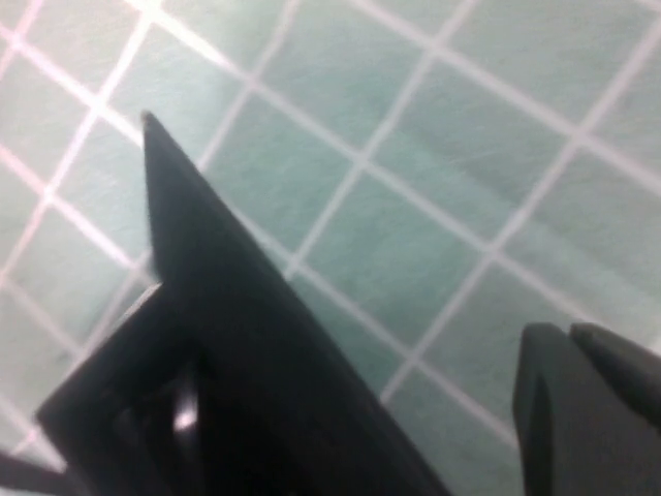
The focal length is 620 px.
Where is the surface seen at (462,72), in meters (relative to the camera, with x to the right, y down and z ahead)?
(0.039, -0.055, 0.182)

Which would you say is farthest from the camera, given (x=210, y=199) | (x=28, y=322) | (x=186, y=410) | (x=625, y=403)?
(x=28, y=322)

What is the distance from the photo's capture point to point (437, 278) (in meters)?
0.183

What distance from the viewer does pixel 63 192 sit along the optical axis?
0.233 meters

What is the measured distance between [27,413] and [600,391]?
0.215 meters

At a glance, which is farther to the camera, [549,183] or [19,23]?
[19,23]

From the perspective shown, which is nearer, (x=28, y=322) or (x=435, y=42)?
(x=435, y=42)

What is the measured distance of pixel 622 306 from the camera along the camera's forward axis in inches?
6.54

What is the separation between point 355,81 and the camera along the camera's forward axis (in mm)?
193

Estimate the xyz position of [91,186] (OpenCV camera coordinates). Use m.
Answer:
(-0.086, -0.027, 0.229)

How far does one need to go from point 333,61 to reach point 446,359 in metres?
0.097

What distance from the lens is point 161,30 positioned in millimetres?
219

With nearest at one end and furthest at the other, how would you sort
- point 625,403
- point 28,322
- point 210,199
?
point 625,403
point 210,199
point 28,322

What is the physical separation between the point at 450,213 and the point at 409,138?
26 millimetres

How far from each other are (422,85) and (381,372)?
8.6 cm

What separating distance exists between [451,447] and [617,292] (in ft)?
0.205

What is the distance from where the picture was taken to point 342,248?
0.194 metres

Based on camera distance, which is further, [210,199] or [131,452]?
[210,199]

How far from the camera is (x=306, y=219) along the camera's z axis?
0.198 meters

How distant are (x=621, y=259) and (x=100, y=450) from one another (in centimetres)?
15.0

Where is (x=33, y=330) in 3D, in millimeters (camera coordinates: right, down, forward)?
(-111, 26, 237)

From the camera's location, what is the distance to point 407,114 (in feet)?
0.614

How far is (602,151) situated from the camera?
0.552 ft
